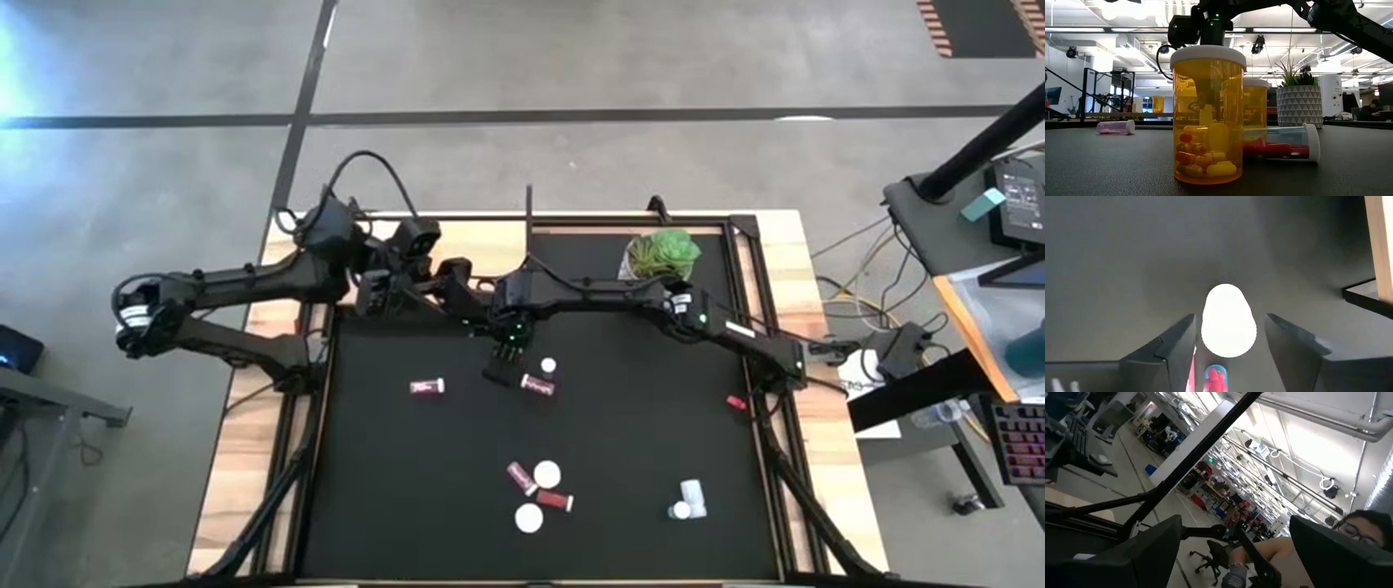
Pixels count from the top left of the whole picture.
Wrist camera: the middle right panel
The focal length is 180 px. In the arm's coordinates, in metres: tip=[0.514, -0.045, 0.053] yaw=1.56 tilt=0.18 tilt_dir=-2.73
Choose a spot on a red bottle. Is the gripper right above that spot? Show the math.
Red bottle: at (1216, 380)
Going straight down, the gripper lands at: (1235, 323)
Offset right in the picture: about -0.015 m
Offset up in the picture: about -0.067 m
Picture right, in the arm's axes = (cos(yaw), sin(yaw)) = (cos(1.56), sin(1.56)) = (0.011, 1.000)
Picture up, in the arm's axes = (-sin(yaw), cos(yaw)) = (-1.000, 0.011)
Move = offset right * picture right + offset up * picture up = -0.015 * (0.011, 1.000) + (-0.067) * (-1.000, 0.011) = (0.067, -0.016) m
Goal = tip + move = (0.514, -0.045) + (0.067, -0.016) = (0.581, -0.061) m
Length of the move = sqrt(0.067^2 + (-0.016)^2) = 0.069 m
Lined up (within 0.02 m)? 0.069 >= 0.02, so no
